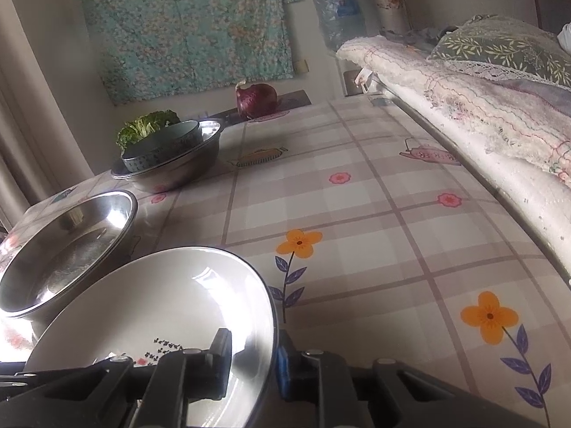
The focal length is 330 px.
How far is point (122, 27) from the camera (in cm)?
163.1
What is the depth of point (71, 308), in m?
0.204
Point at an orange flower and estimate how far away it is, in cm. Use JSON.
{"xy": [488, 316], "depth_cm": 14.7}
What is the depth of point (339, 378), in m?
0.079
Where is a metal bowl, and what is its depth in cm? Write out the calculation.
Position in the image: (193, 163)
Edges: (131, 181), (219, 140)
Size in the image = √((219 − 131)² + (181 − 140)²) = 97 px
Physical size ≈ 12.0 cm
Depth = focal length × physical size ÷ size in the image = 330 × 12.0 ÷ 97 = 40.8 cm
